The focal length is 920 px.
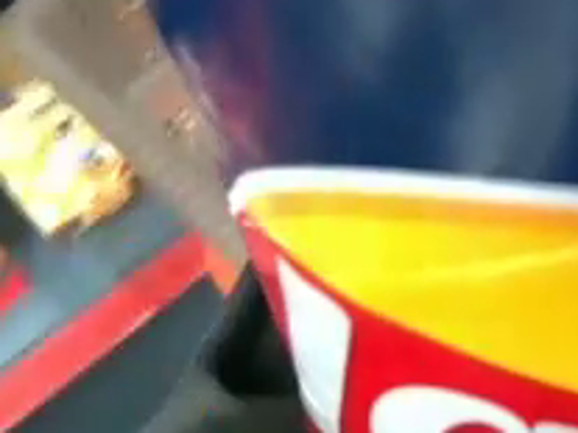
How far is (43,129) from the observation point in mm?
815

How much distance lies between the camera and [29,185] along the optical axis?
819mm

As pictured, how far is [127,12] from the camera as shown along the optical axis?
1.842ft

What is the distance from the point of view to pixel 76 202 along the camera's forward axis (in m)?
0.871

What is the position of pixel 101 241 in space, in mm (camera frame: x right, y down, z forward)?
(-165, 22, 902)

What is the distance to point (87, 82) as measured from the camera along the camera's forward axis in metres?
0.518

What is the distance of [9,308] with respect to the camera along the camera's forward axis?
0.882 metres

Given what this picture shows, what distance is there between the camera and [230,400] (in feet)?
0.292

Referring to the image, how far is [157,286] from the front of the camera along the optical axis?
2.948 ft

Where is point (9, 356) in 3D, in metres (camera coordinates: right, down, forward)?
(-0.229, 0.118, 0.859)

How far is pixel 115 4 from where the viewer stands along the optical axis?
22.13 inches
